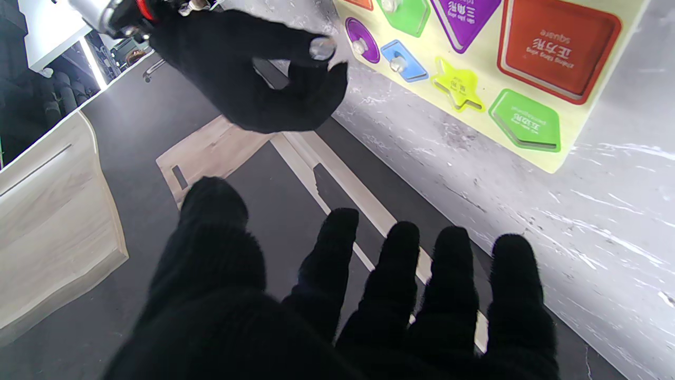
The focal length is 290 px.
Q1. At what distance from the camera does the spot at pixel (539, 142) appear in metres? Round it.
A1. 0.18 meters

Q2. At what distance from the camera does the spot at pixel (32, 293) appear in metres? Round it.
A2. 0.74 meters

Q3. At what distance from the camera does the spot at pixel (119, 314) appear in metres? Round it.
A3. 0.66 meters

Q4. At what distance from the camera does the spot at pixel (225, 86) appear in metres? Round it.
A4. 0.21 meters

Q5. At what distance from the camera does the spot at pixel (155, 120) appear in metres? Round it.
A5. 0.86 meters

